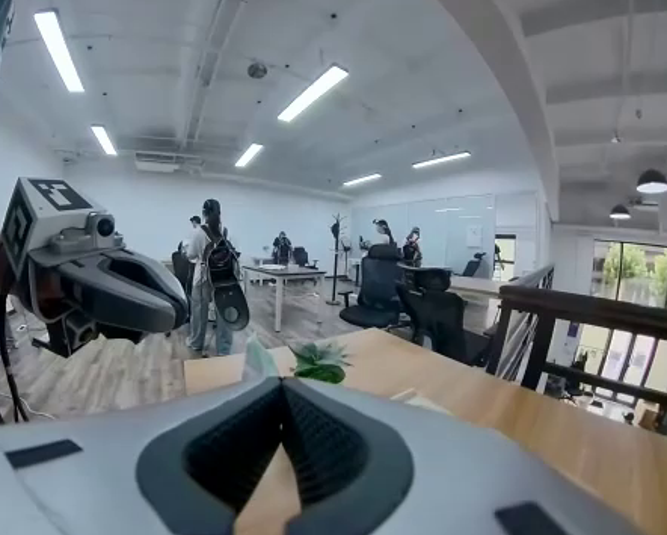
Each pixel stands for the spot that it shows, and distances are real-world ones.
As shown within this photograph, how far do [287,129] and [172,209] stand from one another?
3.090 meters

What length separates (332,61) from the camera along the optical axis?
2595 millimetres

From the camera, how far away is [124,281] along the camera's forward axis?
0.124 metres

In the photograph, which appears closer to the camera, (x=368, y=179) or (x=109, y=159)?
(x=109, y=159)

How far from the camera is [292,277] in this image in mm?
2931

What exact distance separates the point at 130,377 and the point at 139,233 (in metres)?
3.763

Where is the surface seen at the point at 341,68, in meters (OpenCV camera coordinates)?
(0.178, -1.948, 1.856)

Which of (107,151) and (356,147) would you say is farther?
(356,147)

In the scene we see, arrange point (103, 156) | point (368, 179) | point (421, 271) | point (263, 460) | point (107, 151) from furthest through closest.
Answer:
point (368, 179)
point (103, 156)
point (107, 151)
point (421, 271)
point (263, 460)

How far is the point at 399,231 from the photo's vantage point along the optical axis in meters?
5.942

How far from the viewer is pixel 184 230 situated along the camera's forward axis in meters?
4.255

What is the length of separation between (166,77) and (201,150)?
7.398 ft

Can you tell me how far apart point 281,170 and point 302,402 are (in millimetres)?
6215

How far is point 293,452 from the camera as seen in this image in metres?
0.084

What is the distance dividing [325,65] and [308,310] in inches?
151.35

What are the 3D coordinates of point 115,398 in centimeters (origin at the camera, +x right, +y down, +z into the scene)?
(-152.8, 99.8, 104.6)

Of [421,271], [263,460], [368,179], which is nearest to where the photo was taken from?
[263,460]

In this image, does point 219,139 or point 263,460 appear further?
point 219,139

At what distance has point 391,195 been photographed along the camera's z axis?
6.104 meters

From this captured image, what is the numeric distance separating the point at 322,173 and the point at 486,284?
498.9 centimetres

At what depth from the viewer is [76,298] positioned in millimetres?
100

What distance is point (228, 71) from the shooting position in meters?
2.427

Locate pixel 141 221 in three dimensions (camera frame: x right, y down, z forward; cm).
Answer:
(-404.1, -100.4, 369.3)
